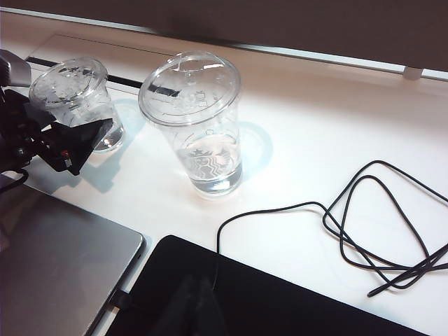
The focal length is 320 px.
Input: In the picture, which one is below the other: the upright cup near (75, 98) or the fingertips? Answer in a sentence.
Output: The fingertips appear below the upright cup near (75, 98) in the picture.
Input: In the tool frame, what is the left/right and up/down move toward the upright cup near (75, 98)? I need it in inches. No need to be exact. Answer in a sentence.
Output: The gripper should go 7 in left and 2 in down.
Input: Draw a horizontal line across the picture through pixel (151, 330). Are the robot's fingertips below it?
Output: No.
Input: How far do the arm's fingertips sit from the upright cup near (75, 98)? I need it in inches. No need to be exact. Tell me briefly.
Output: 14 in.
